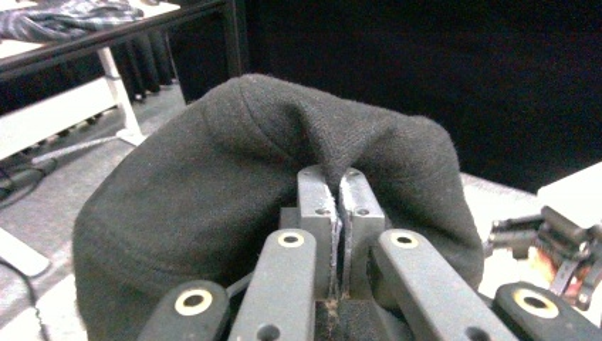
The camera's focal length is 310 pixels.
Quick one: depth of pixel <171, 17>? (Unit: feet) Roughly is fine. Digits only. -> 4
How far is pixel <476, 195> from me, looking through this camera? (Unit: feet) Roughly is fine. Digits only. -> 5
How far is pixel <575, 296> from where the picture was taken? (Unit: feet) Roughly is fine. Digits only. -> 1
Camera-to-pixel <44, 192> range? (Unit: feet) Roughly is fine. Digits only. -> 5
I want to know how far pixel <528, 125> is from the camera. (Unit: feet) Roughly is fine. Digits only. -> 4
